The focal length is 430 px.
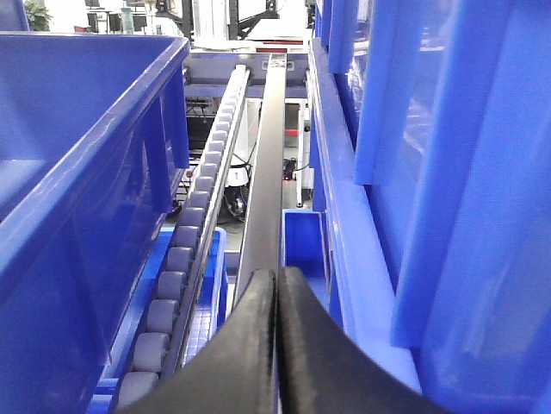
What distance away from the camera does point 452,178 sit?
0.140m

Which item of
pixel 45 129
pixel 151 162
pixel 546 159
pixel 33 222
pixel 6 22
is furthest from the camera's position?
pixel 6 22

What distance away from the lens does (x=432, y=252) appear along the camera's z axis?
11.6 cm

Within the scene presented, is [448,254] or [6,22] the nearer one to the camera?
[448,254]

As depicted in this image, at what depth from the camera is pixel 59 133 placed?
56.1 cm

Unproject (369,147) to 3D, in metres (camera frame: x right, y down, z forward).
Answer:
(0.049, -0.023, 0.220)

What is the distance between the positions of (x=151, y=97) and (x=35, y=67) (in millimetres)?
240

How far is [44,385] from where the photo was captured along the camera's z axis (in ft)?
0.776

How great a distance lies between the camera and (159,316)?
382 mm

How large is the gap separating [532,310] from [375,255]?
0.079 m

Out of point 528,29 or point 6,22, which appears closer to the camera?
point 528,29

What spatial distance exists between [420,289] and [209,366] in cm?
7.5

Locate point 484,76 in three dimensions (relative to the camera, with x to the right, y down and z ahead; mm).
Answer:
(64, -35, 130)

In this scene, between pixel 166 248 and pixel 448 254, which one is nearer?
pixel 448 254

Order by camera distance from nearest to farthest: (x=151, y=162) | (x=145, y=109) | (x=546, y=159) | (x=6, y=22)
(x=546, y=159) → (x=145, y=109) → (x=151, y=162) → (x=6, y=22)

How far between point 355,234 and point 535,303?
97 mm

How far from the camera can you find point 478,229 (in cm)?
10.9

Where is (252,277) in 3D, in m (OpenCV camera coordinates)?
(-0.006, 0.022, 0.109)

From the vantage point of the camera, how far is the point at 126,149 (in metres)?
0.338

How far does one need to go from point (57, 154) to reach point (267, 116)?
1.136 ft

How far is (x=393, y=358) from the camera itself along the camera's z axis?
13.4 centimetres

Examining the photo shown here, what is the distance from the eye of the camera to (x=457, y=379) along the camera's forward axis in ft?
0.370
